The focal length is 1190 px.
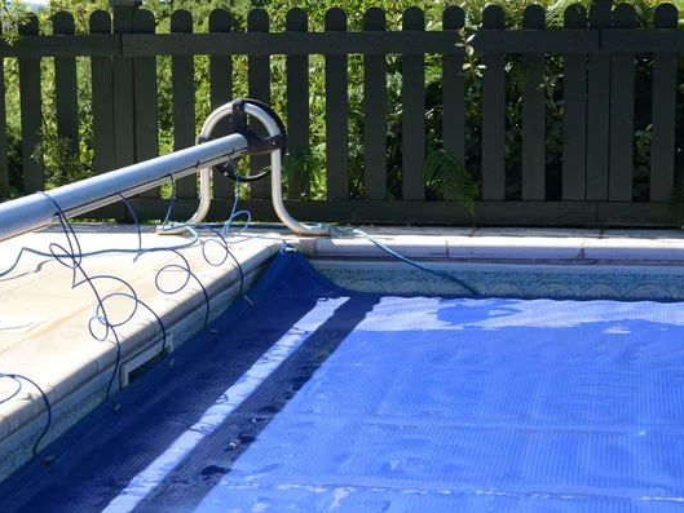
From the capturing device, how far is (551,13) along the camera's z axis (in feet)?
24.0

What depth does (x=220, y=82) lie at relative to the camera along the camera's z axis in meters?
7.52

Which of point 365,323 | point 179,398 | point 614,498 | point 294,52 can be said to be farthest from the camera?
point 294,52

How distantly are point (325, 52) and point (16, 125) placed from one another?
3625mm

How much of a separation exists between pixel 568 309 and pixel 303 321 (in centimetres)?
127

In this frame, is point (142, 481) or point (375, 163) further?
point (375, 163)

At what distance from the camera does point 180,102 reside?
7571mm

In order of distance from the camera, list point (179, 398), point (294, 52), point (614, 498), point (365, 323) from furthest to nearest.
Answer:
point (294, 52), point (365, 323), point (179, 398), point (614, 498)

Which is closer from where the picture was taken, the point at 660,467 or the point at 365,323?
the point at 660,467

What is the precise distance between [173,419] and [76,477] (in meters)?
0.60

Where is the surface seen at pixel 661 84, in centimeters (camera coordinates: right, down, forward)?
(189, -102, 701)

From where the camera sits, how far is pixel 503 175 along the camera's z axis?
7.28 m

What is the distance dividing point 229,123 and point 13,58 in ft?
6.00

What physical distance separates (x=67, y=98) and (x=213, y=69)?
3.31ft

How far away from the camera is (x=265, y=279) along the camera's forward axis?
19.1 ft

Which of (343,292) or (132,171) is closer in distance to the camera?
(132,171)

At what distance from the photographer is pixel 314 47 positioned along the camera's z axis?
724 centimetres

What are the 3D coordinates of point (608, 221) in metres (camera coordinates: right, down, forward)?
(1.62, -0.21, 7.22)

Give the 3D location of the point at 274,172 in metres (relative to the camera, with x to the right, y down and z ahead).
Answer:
(-0.36, -0.45, 6.35)

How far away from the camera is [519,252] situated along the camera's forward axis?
19.4 ft

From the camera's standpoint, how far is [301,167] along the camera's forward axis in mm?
7394

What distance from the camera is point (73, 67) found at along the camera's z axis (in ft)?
25.1

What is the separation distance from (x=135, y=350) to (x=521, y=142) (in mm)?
3870
